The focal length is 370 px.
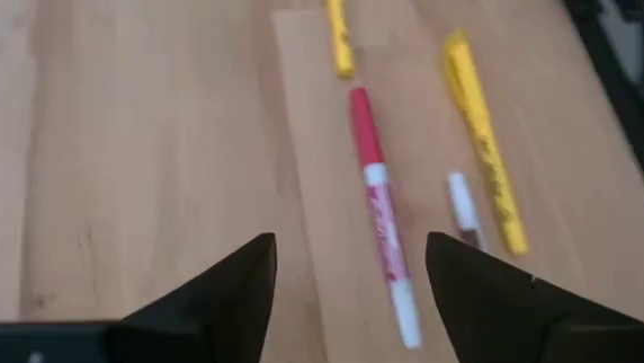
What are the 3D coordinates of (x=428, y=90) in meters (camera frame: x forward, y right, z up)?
(0.220, 0.064, 0.054)

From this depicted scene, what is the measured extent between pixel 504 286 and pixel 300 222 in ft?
0.42

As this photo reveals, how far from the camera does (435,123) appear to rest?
21.3 cm

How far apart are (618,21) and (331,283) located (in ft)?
0.78

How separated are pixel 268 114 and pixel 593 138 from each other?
19.4cm

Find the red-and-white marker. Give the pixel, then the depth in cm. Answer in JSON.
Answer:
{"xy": [381, 226], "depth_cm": 18.5}

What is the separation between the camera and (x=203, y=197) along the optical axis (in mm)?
190

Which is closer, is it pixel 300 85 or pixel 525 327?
pixel 525 327

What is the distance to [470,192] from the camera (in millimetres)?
200

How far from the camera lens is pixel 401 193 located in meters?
0.20

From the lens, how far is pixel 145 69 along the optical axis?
0.696ft

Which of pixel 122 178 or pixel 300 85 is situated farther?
pixel 300 85

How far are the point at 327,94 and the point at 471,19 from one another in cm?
11.2

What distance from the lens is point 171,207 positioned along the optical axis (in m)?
0.19

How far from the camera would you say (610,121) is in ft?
0.73

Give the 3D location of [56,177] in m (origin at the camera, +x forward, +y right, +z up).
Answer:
(0.188, -0.138, 0.002)

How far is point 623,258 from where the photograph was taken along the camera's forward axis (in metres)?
0.19

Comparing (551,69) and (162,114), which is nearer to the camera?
(162,114)
